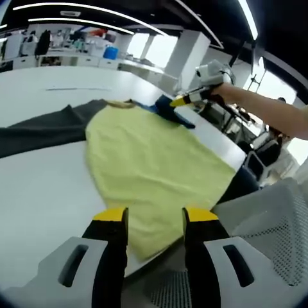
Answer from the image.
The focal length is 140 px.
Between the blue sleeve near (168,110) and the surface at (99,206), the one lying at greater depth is the blue sleeve near (168,110).
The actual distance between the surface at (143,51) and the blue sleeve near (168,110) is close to 232 inches.
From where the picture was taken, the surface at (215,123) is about 91 inches away.
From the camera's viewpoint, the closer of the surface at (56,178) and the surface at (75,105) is the surface at (56,178).
